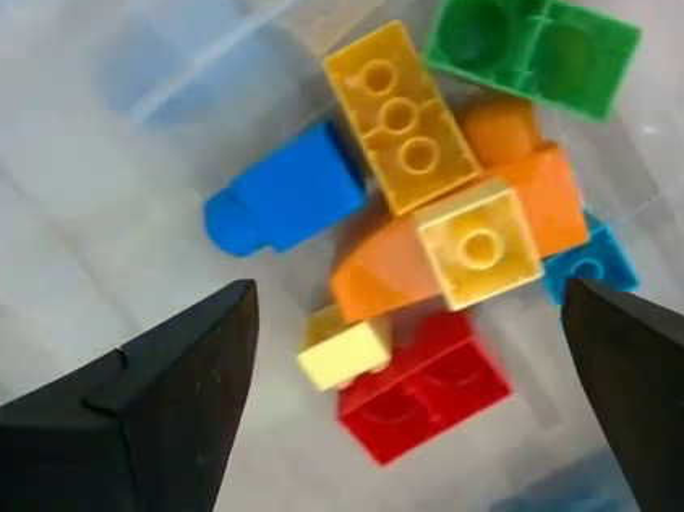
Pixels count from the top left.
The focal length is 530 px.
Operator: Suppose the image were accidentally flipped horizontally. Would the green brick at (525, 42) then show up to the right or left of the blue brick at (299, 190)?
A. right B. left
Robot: B
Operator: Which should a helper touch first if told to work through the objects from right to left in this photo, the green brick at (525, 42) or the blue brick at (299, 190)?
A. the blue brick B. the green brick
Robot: B
